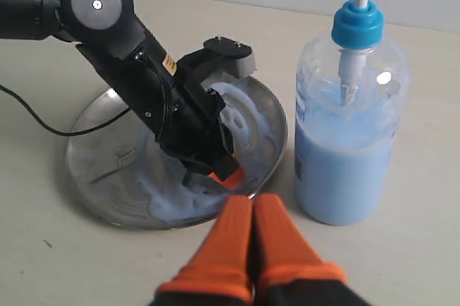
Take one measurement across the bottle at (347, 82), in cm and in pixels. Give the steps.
Real span ~ 8.5 cm
Endpoints: (296, 82), (407, 84)
Span in the image = sqrt((407 - 296)**2 + (84 - 82)**2) = 111 px
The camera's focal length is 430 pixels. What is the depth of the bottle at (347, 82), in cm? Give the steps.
Distance from the camera = focal length * real span / span in the image = 430 * 8.5 / 111 = 32.9 cm
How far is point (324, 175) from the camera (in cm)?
37.3
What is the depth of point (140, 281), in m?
0.400
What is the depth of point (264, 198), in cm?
11.4
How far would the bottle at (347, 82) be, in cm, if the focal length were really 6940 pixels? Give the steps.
Distance from the camera = focal length * real span / span in the image = 6940 * 8.5 / 111 = 531.4 cm
